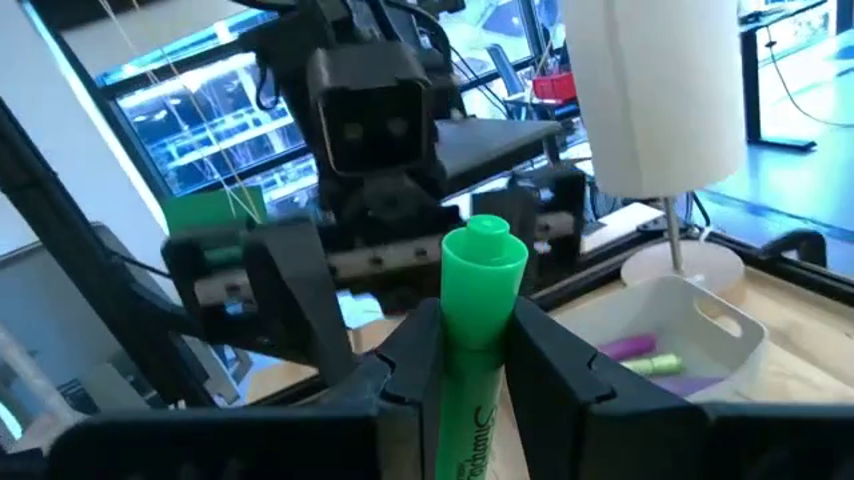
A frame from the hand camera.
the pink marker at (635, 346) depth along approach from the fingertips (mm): 310
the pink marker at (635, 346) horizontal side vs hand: right
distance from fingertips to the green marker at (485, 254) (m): 0.026
